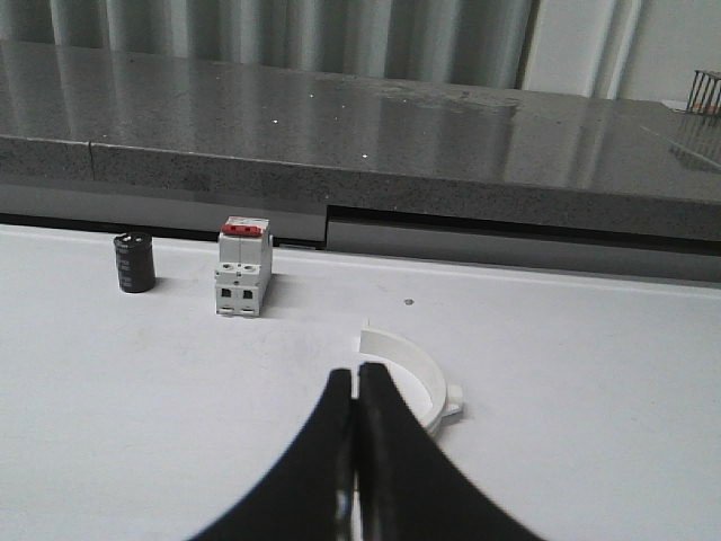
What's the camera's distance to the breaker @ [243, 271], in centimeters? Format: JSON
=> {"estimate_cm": 45.2}
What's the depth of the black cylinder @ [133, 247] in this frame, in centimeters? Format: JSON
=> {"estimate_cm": 46.4}
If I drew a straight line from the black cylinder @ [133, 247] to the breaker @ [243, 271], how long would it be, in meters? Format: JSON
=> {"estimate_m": 0.096}
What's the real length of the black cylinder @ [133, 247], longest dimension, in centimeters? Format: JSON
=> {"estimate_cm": 5.3}
